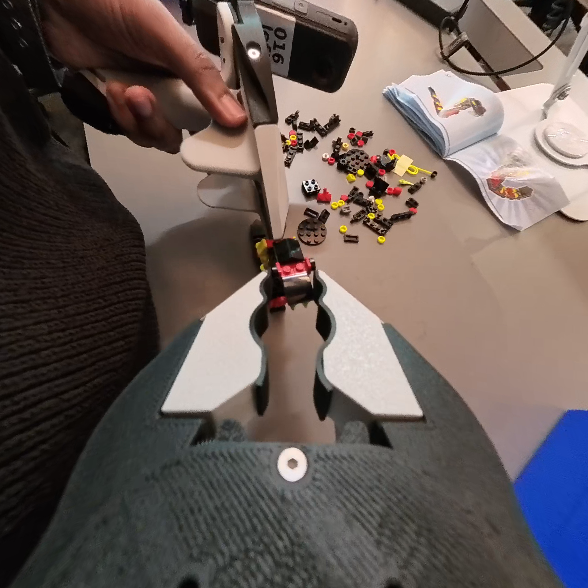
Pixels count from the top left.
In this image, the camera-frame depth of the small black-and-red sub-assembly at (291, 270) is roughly 14.5cm.
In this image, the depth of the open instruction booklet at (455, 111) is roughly 32.0cm.
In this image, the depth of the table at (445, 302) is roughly 26.0cm.
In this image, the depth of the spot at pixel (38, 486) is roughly 9.9cm.
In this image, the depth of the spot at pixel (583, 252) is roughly 29.6cm.
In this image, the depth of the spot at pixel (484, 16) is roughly 44.2cm.
